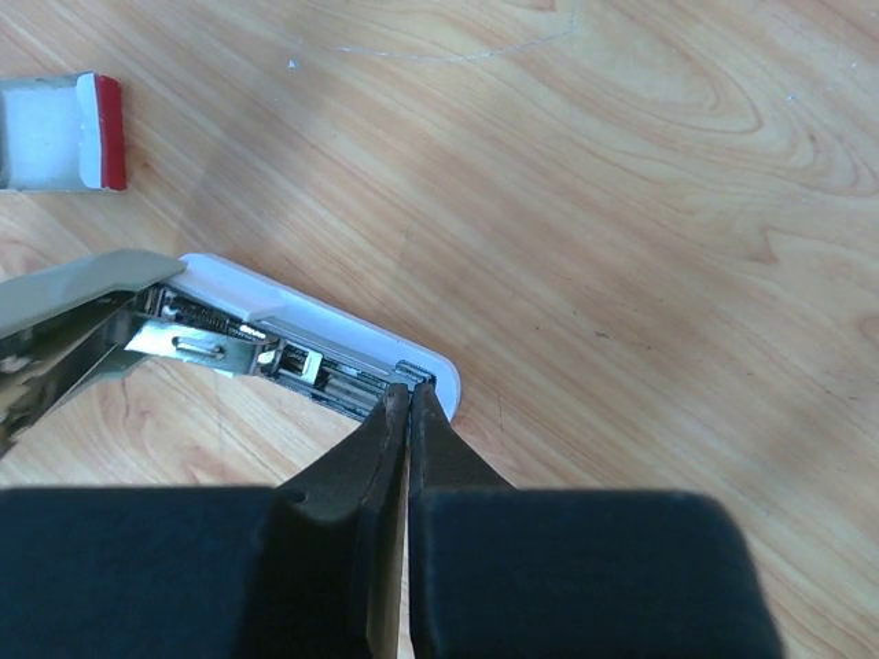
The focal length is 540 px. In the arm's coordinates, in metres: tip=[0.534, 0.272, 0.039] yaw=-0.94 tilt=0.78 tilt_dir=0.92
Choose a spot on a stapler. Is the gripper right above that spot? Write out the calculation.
Stapler: pixel (87, 319)
Going straight down, the gripper lands at: (428, 383)
Gap right in the picture: about -0.087 m
Gap up in the picture: about 0.021 m
Picture right, in the arm's axes = (cos(yaw), sin(yaw)) = (cos(-0.94), sin(-0.94)) = (0.590, -0.808)
Picture up, in the arm's axes = (-sin(yaw), cos(yaw)) = (0.808, 0.590)
Move = gap right * picture right + gap up * picture up = -0.087 * (0.590, -0.808) + 0.021 * (0.808, 0.590) = (-0.034, 0.083) m
Goal = tip + move = (0.534, 0.272) + (-0.034, 0.083) = (0.500, 0.355) m
Distance to move = sqrt((-0.034)^2 + 0.083^2) = 0.090 m
Lined up (within 0.02 m)? 0.090 >= 0.02, so no
